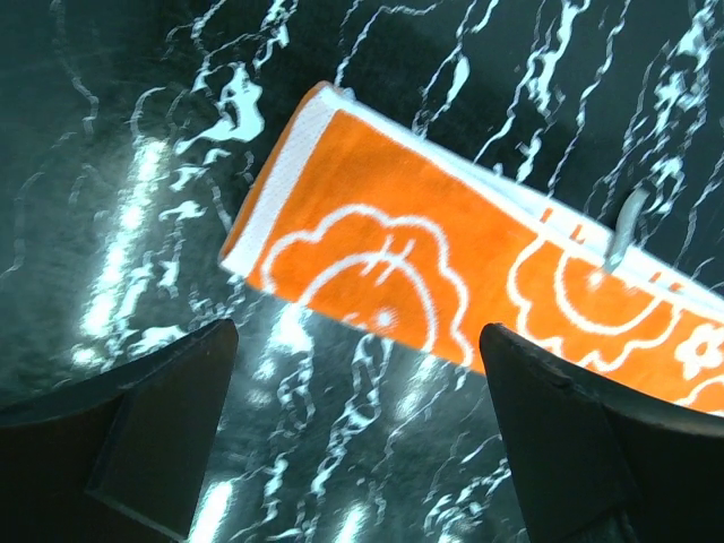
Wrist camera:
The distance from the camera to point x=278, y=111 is 24 centimeters.
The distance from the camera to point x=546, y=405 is 10 centimeters.
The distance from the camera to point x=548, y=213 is 30 centimeters.
